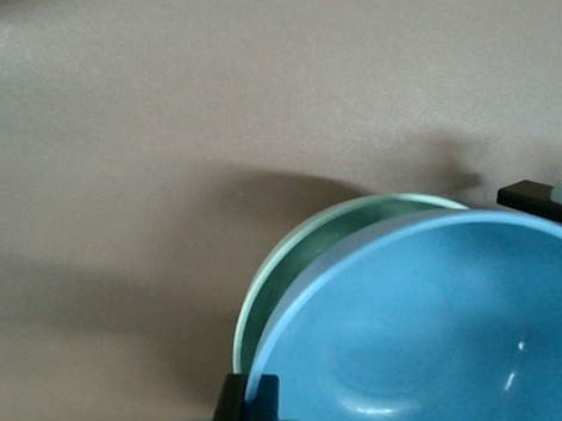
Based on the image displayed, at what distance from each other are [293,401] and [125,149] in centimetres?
13.2

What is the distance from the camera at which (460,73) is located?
23.0cm

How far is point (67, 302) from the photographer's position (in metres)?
0.220

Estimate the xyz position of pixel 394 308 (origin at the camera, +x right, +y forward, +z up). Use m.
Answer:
(0.044, 0.178, -0.038)

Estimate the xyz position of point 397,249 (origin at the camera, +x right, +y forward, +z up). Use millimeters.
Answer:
(42, 166, -14)

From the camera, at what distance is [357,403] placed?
0.184 m

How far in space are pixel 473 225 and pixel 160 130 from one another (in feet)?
0.456

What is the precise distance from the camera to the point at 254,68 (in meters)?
0.214

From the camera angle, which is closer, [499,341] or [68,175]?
[499,341]

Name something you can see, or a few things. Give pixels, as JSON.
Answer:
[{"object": "duller sage-green bowl", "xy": [294, 266]}]

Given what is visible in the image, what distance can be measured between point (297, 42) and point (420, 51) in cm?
6.0

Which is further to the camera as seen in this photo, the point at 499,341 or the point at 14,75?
the point at 14,75

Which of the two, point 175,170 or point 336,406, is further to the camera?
point 175,170

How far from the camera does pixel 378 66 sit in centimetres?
22.3

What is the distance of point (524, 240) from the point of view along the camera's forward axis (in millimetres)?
152

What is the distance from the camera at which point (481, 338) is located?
0.585 feet

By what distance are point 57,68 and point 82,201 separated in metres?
0.058

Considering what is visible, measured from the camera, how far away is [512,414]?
0.171 m
